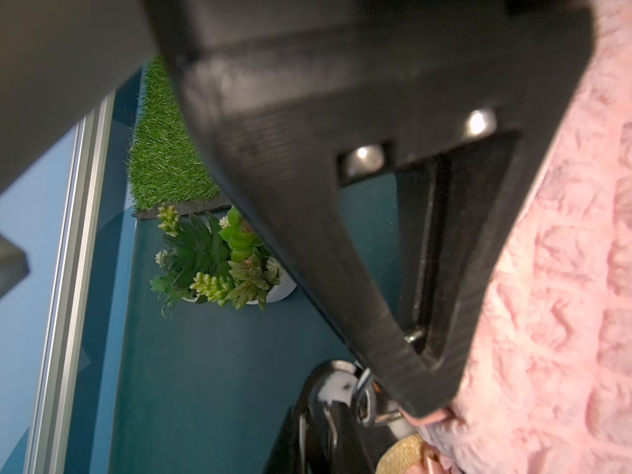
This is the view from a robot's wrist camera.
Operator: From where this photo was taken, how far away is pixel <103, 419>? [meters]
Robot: 0.36 m, roughly.
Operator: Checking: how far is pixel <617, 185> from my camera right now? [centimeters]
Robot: Roughly 9 cm.
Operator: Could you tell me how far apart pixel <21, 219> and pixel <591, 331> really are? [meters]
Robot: It's about 0.49 m.
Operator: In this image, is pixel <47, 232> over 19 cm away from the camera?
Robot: yep
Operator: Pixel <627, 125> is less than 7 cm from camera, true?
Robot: nope
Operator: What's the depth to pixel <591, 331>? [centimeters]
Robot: I'd say 8 cm.
